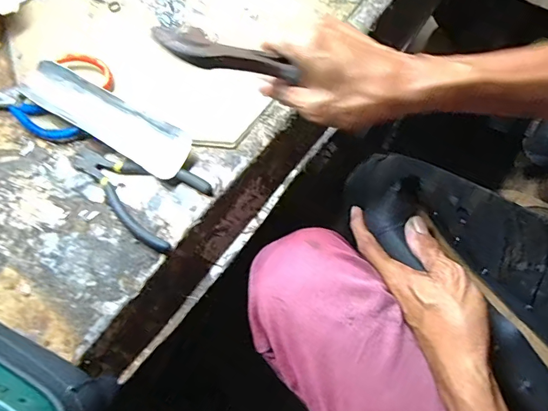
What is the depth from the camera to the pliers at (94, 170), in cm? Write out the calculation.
Edge pixels: (72, 161), (212, 195)
Real span across the view ~ 14.0 cm
Span in pixels = sqrt((212 - 72)**2 + (195 - 161)**2) = 144 px
Focal length ~ 420 px
Depth = focal length * real span / span in pixels = 420 * 14.0 / 144 = 40.8 cm
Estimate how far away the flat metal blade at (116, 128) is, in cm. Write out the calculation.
Edge pixels: (31, 72), (184, 164)
Real span across the view ~ 18.0 cm
Span in pixels = sqrt((184 - 31)**2 + (164 - 72)**2) = 179 px
Depth = focal length * real span / span in pixels = 420 * 18.0 / 179 = 42.2 cm
